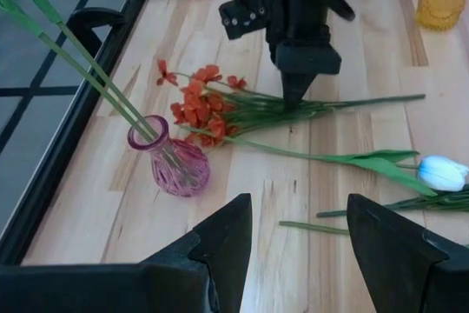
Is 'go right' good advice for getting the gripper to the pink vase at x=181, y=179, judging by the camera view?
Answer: no
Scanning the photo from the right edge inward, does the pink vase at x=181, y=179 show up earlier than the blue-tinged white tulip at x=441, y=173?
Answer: no
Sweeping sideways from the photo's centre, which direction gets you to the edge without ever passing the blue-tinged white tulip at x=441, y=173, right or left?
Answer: left
